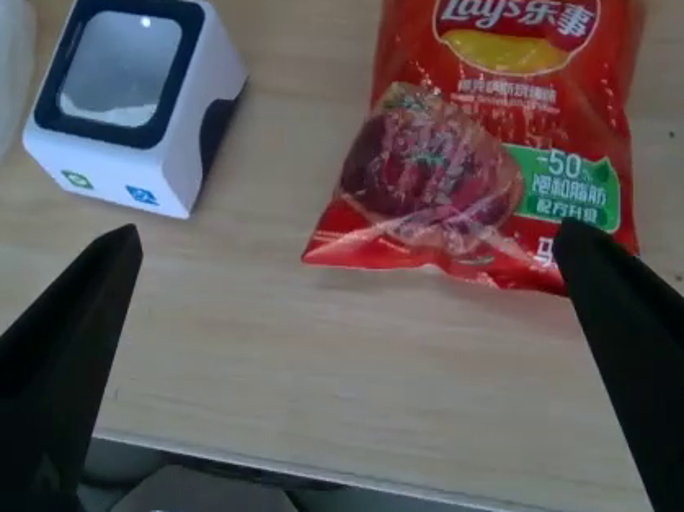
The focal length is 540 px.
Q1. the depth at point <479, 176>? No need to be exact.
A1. Approximately 26 centimetres.

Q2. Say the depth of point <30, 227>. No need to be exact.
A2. Approximately 33 centimetres.

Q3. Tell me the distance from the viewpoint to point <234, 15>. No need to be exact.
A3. Approximately 38 centimetres.

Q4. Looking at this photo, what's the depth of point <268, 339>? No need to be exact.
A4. Approximately 30 centimetres.

